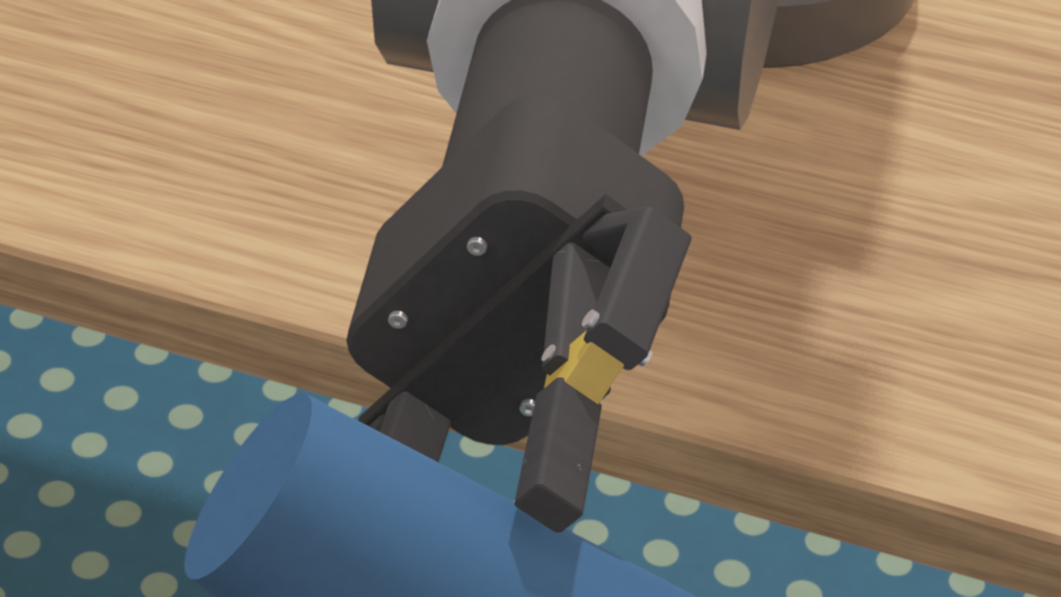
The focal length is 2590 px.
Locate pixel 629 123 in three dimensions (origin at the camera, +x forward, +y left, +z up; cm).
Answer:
(71.1, -2.7, 4.8)

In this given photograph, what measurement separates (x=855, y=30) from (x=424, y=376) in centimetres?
34.5

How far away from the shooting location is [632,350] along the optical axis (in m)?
0.59

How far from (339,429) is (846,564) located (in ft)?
4.96

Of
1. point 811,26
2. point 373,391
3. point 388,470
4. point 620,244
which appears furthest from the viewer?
point 811,26

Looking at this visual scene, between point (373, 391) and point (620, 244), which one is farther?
point (373, 391)

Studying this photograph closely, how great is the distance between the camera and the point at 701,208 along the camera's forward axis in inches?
35.50

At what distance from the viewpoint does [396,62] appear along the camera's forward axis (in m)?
0.81

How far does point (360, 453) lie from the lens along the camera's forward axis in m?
0.56

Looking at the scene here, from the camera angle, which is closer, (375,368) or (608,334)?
(608,334)

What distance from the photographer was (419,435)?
67.0 cm

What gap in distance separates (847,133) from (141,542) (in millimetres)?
1188

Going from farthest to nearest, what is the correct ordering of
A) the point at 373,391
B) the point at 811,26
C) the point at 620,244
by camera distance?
the point at 811,26 > the point at 373,391 > the point at 620,244

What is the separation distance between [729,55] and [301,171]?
0.20m

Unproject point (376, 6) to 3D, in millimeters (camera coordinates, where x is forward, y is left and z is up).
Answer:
(780, 46, 88)

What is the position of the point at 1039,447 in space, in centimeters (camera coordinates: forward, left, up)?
(82.2, -16.2, -4.7)

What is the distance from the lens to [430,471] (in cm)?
57.5

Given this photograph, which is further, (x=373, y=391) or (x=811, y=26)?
(x=811, y=26)

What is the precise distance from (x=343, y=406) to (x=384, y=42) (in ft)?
4.48

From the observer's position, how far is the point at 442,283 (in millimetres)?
657

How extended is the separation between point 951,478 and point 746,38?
0.518ft

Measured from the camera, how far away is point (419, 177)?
35.70 inches

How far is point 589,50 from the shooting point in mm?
715
